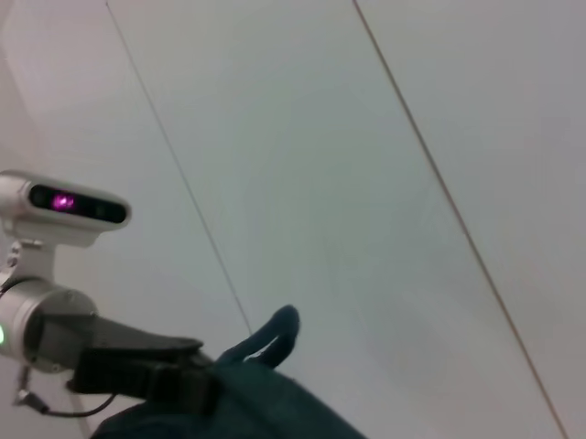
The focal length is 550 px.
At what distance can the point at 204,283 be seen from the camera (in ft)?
2.819

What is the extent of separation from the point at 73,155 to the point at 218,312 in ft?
1.505

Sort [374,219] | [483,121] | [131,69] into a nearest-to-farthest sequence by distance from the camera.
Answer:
[483,121] < [374,219] < [131,69]

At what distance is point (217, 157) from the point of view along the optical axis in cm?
77.5

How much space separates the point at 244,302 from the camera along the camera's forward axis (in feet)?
2.630

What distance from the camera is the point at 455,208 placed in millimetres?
549

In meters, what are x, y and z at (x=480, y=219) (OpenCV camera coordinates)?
(0.173, -0.002, 0.534)

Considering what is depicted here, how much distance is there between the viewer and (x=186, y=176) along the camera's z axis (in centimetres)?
83.6

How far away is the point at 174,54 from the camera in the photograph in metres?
0.790

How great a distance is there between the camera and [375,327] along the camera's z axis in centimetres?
64.7

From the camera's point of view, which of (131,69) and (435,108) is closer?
(435,108)

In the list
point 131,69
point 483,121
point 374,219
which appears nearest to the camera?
point 483,121

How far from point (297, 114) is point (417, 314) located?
0.269 metres

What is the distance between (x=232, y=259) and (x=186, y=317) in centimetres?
17.8

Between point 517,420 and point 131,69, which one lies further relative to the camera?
point 131,69

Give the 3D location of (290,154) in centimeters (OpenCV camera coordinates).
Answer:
(-1.1, -8.3, 68.1)

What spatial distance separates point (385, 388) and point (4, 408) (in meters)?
1.045

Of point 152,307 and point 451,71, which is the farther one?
point 152,307

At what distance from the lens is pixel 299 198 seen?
68.5 centimetres

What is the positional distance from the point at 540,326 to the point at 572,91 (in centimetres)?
21.2

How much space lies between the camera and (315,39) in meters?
0.619

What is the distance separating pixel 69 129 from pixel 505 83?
0.836 m

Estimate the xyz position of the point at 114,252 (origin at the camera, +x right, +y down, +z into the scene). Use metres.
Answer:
(-0.343, 0.058, 1.034)
